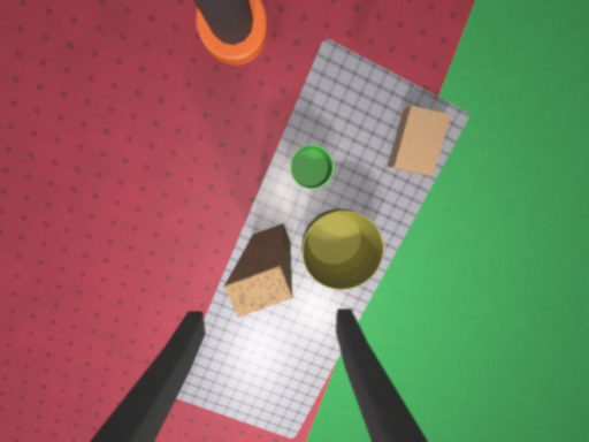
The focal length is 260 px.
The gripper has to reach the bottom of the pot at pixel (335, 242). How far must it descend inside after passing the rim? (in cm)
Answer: 6.5
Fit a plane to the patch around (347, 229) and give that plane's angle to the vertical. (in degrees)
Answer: 90
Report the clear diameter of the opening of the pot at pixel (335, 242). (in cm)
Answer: 10.6
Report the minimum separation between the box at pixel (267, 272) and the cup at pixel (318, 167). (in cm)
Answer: 6.3
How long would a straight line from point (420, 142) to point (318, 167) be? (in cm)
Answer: 14.3
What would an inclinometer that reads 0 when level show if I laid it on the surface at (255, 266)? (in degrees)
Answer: 90
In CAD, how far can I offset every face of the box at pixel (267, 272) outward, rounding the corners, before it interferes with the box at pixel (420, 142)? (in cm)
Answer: 17.7
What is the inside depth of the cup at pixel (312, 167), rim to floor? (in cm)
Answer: 4.1
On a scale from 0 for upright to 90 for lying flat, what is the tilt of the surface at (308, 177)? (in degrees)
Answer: 89
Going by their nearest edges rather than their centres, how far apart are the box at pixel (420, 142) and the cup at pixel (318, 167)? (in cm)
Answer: 8.8
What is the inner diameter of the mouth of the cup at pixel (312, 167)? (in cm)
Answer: 5.4
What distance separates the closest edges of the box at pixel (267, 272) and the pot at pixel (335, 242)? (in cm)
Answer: 1.4
